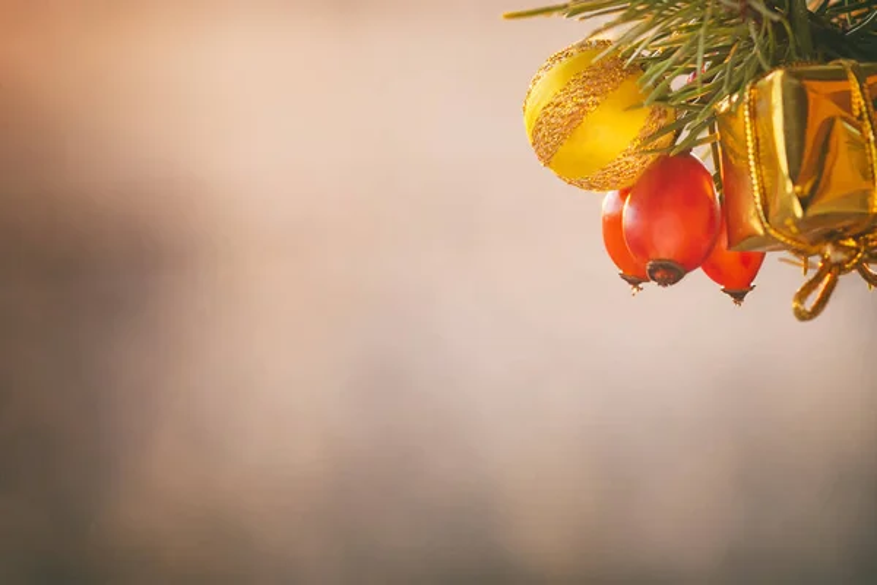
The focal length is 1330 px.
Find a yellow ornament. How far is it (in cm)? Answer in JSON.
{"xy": [591, 119], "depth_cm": 23.0}
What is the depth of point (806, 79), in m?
0.201
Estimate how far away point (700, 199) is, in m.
0.235
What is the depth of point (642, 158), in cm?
23.5
